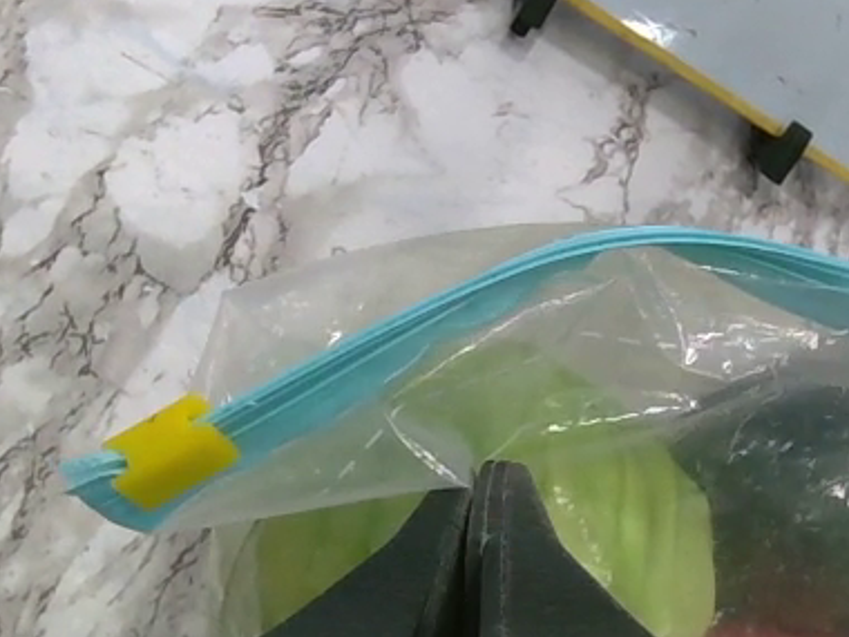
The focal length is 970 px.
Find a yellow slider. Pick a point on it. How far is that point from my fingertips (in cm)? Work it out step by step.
Where the fingertips would meet: at (479, 483), depth ~ 14.9 cm
Yellow slider: at (170, 450), depth ~ 12.5 cm
Forward = object depth - fingertip depth = 12.5 - 14.9 = -2.4 cm
Right of the fingertips ~ -3.9 cm
Down from the fingertips ~ -0.7 cm
Total distance = sqrt(forward**2 + right**2 + down**2) = sqrt((-2.4)**2 + (-3.9)**2 + (-0.7)**2) = 4.6 cm
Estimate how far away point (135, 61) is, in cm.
36.1
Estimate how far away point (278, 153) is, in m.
0.374
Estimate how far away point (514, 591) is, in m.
0.093
